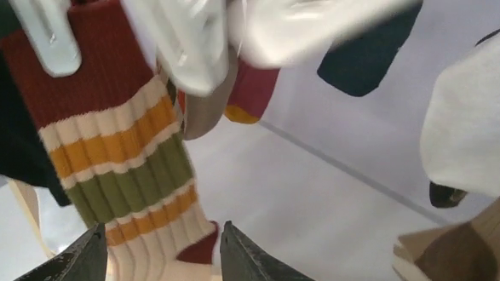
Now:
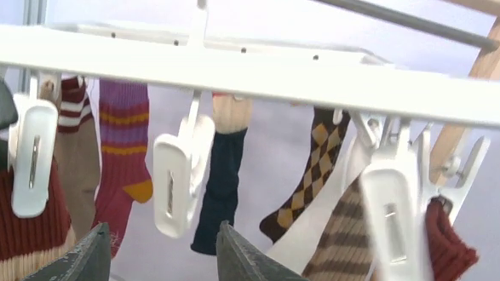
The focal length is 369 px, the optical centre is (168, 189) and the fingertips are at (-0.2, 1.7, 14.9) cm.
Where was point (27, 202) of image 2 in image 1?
[56, 58]
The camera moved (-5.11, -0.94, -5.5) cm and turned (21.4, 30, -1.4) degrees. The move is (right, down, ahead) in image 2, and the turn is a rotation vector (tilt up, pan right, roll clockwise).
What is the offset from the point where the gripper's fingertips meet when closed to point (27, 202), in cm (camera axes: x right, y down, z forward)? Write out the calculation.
In image 1: (56, 58)
Lens distortion: small
With the camera's turn undone = (56, 58) rotated by (-21.4, -30, 1.4) degrees = (-202, 177)
Parallax in x = -202 − 27 = -229 px
Pixels from centre = -202 − 168 = -370 px
Depth = (focal length × move right − pixels from centre × move ahead) ÷ parallax = (369 × (-5.11) − (-370) × (-5.5)) ÷ (-229) = (-1885.59 − 2035) ÷ (-229) = -3920.59 ÷ (-229) = 17.1 cm
Right of the camera = (x − centre x) × depth ÷ focal length = (27 − 168) × 17.1 ÷ 369 = -6.5 cm
Down from the camera = (y − centre y) × depth ÷ focal length = (202 − 189) × 17.1 ÷ 369 = 0.6 cm
From the fingertips = (right, down, depth) − fingertips = (-6.5, 0.6, 17.1) − (-0.2, 1.7, 14.9) = (-6.3, -1.1, 2.2) cm
Between the fingers? no
